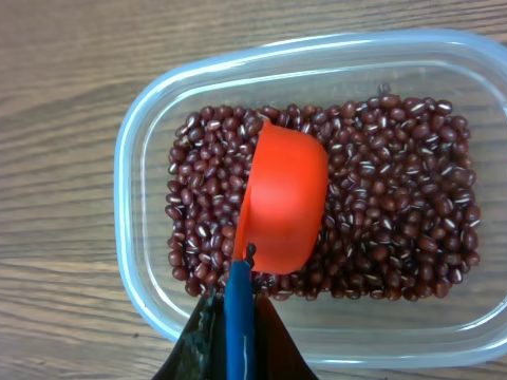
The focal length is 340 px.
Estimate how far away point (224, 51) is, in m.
0.209
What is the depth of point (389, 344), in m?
0.182
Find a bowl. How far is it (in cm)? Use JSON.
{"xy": [464, 328], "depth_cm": 17.4}
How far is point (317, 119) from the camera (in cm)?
15.9
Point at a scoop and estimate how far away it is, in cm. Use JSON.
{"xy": [285, 194], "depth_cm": 12.6}
